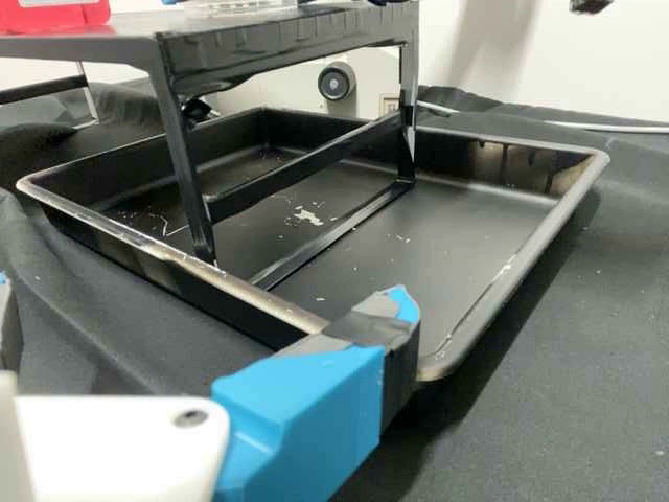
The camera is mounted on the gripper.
the spot at (422, 448) z-depth (inches): 7.6
depth of the spot at (455, 412) (inches): 8.1
estimated depth of the spot at (175, 126) (inches): 8.3
3D dist the spot at (221, 67) to the spot at (635, 276) (inches): 10.2
